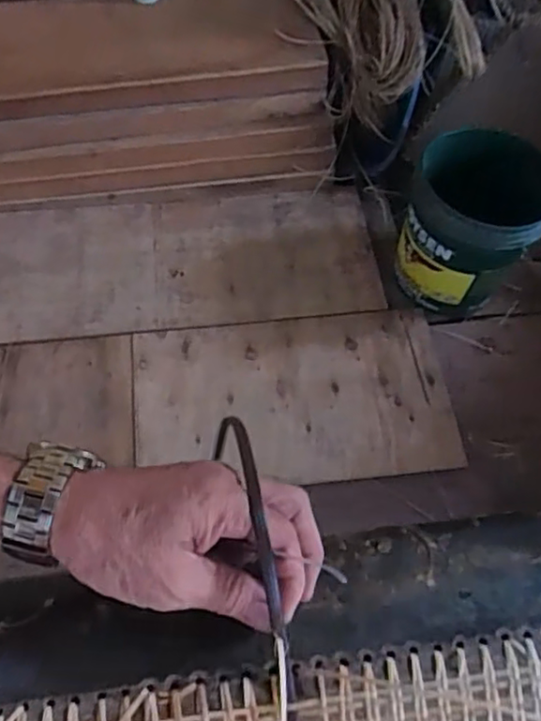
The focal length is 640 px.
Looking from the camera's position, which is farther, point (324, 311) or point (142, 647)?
point (324, 311)

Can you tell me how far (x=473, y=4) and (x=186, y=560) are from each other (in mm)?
1523

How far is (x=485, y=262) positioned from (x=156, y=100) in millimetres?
802

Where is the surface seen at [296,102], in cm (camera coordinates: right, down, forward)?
(6.3, -61.6, 153.2)

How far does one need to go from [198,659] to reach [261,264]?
1.224m

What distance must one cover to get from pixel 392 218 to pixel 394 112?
0.263 metres

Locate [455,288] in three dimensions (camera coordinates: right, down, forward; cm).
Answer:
(39.7, -15.6, 138.8)

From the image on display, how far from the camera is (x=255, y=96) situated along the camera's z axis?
59.70 inches

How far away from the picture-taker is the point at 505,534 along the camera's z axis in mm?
387

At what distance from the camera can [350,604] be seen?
13.97 inches

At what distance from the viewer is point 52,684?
331mm

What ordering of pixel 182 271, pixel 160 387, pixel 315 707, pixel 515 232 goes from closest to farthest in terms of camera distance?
pixel 315 707
pixel 515 232
pixel 160 387
pixel 182 271

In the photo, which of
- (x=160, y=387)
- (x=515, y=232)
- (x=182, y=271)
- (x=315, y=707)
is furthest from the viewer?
(x=182, y=271)

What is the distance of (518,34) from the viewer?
1.389m

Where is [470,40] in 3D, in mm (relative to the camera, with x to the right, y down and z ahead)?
(430, -689, 1387)

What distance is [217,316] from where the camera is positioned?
4.846 ft

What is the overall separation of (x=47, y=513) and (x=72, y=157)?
1.377 meters

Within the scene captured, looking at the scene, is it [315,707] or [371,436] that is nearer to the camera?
[315,707]

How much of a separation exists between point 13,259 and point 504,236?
1122 millimetres

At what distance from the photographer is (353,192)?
1.646 m

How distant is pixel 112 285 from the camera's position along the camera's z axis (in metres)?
1.488

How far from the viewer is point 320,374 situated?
138.5 centimetres

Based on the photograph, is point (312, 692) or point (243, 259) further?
point (243, 259)
